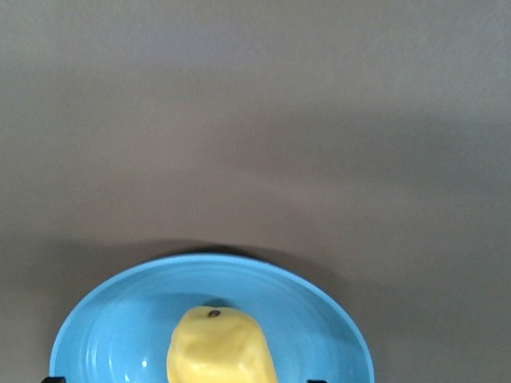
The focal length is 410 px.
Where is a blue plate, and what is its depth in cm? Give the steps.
Pixel: (110, 351)
Edge pixels: (51, 372), (372, 372)
Size in pixels = 372 - 51 = 321 px
True size ≈ 19.2 cm
Depth = focal length · true size / size in pixels = 410 · 19.2 / 321 = 24.5 cm
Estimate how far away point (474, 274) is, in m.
0.236
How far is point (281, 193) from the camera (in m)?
0.221
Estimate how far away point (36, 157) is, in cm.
21.8
